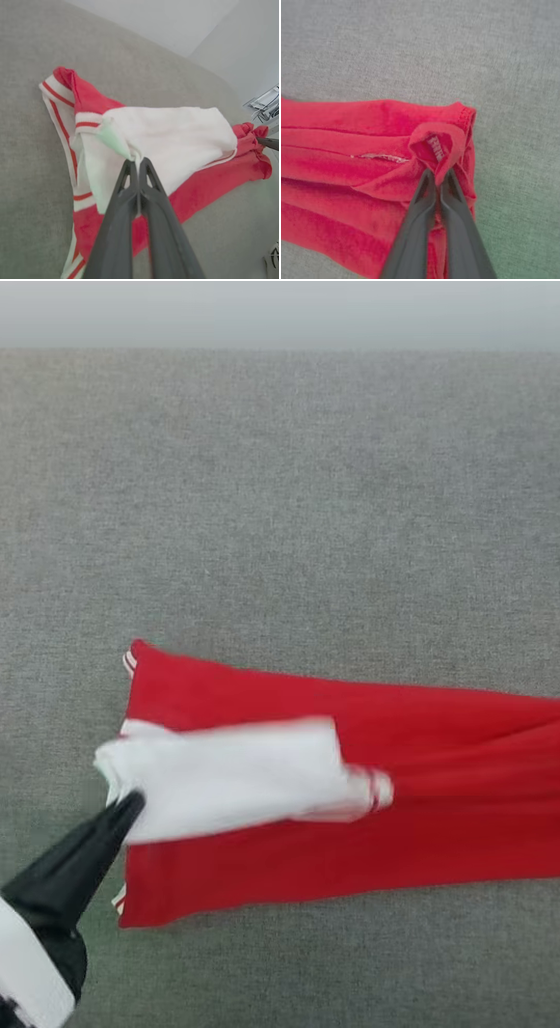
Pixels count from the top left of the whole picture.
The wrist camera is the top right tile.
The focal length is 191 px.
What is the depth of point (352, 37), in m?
0.162
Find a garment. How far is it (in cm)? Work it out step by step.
Location: (302, 155)
Edges: (314, 250), (334, 102)
Apparent size = √((334 − 314)² + (250 − 102)²) = 149 px
Real size ≈ 10.4 cm
Distance = focal length × real size / apparent size = 191 × 10.4 / 149 = 13.3 cm
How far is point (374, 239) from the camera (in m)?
0.121
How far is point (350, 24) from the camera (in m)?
0.166
